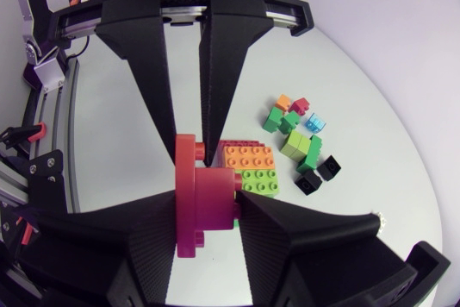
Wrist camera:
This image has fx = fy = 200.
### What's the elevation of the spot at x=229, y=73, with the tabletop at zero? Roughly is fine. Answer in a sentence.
Measured up from the tabletop, the spot at x=229, y=73 is at 21 centimeters.

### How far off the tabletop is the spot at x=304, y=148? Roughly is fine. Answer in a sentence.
Measured up from the tabletop, the spot at x=304, y=148 is at 3 centimeters.

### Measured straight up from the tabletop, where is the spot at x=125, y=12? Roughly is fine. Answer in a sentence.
The spot at x=125, y=12 is 23 centimeters above the tabletop.

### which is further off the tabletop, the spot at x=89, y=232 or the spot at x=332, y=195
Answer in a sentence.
The one that's higher is the spot at x=89, y=232.

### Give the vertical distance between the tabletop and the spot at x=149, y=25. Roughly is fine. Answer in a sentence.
Measured up from the tabletop, the spot at x=149, y=25 is at 23 centimeters.

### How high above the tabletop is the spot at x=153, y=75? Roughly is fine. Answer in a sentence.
The spot at x=153, y=75 is 21 centimeters above the tabletop.

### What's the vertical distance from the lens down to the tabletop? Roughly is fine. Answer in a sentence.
The camera is 26 centimeters above the tabletop.

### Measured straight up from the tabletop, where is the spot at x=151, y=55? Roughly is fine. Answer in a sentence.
Relative to the tabletop, the height of the spot at x=151, y=55 is 21 centimeters.

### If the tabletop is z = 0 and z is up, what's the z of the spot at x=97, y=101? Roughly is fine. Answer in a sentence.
Relative to the tabletop, the height of the spot at x=97, y=101 is 0 centimeters.

